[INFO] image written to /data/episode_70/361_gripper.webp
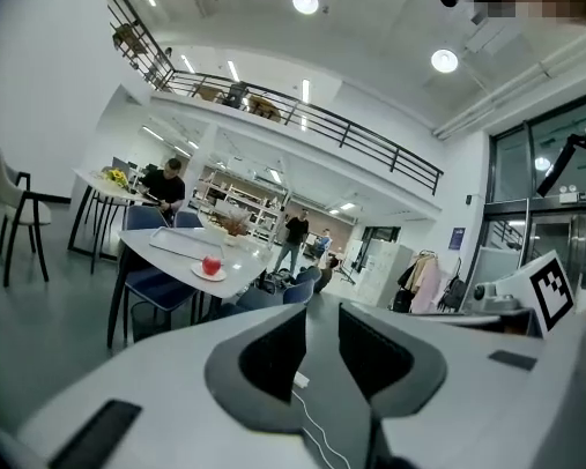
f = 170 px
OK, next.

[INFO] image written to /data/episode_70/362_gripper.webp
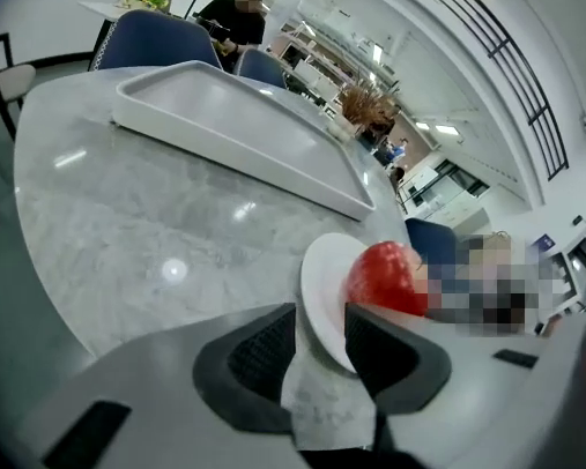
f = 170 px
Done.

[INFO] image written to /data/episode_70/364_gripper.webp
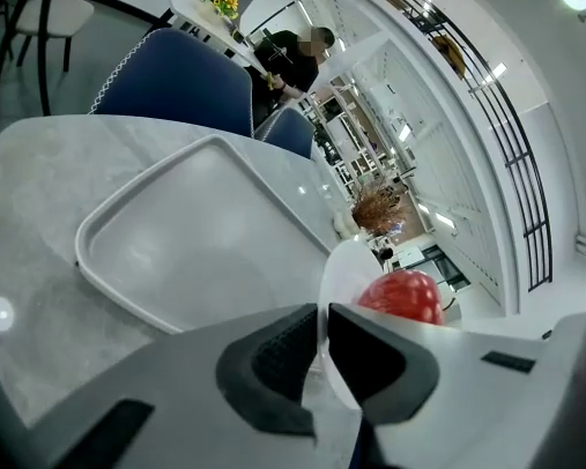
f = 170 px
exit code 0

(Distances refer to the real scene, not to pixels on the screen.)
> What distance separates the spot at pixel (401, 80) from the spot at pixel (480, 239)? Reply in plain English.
The estimated distance from the spot at pixel (480, 239) to the spot at pixel (401, 80) is 3.80 m.
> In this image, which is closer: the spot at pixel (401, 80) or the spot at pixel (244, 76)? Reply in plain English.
Between the spot at pixel (401, 80) and the spot at pixel (244, 76), the one closer to the camera is the spot at pixel (244, 76).
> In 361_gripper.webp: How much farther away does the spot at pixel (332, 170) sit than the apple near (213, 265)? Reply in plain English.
The range offset of the spot at pixel (332, 170) beyond the apple near (213, 265) is 2.51 m.
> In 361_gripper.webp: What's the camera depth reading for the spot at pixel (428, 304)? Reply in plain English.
The spot at pixel (428, 304) lies at roughly 2.53 m from the camera.
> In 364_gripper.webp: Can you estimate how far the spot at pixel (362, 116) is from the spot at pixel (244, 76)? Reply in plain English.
Taking depth into account, the spot at pixel (244, 76) and the spot at pixel (362, 116) are 5.43 m apart.
